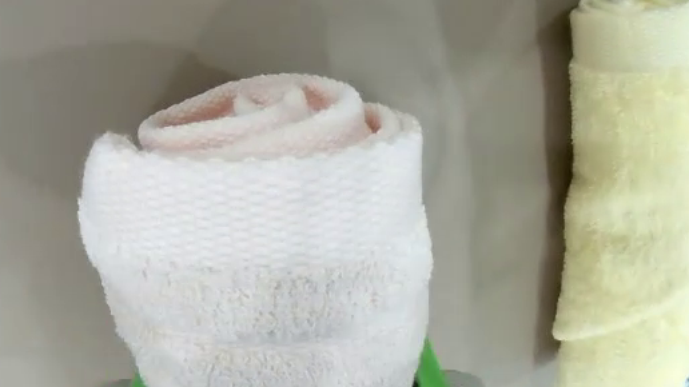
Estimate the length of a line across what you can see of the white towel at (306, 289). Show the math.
Real size ≈ 6.5 cm
Opposite edges: (104, 289), (426, 289)
Size in pixels = 426 - 104 = 322 px
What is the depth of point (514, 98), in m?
0.163
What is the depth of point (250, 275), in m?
0.081
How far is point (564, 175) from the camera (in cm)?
18.6
